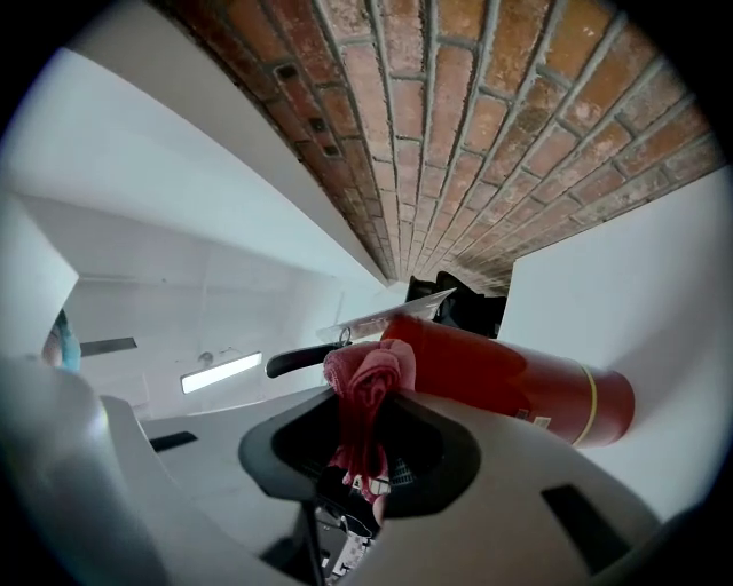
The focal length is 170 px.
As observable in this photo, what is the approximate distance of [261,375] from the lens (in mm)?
2852

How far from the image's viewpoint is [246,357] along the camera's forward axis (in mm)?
2127

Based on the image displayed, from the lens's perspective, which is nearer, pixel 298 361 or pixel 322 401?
pixel 322 401

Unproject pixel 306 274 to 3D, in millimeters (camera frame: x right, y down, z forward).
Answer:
(-1018, -526, 3097)

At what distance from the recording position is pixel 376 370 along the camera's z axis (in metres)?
0.09

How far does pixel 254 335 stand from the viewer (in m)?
2.43

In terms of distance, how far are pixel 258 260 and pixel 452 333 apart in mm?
2581

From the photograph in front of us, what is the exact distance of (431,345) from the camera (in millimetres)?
147

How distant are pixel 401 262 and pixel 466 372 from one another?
4.102 feet

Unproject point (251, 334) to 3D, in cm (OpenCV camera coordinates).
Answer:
(-166.6, 48.7, 235.4)

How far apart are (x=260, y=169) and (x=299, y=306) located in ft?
10.05

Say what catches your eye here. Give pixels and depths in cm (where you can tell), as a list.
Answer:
- bunched red cloth (364,382): 9.1 cm
- fire extinguisher (515,382)
- white bench (623,275)

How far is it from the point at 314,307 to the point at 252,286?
1137mm

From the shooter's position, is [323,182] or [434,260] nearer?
[323,182]

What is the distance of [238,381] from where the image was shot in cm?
230.5

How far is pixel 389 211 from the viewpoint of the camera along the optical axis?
0.56 m

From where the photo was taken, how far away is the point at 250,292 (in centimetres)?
216.4

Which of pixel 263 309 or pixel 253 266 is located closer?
pixel 253 266
